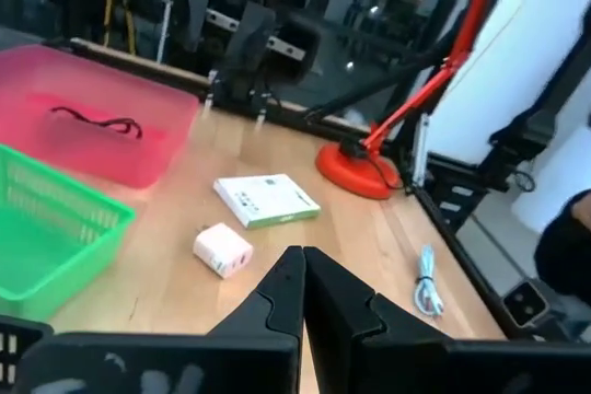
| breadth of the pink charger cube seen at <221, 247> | 5 cm. |
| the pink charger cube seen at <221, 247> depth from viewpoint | 34 cm. |
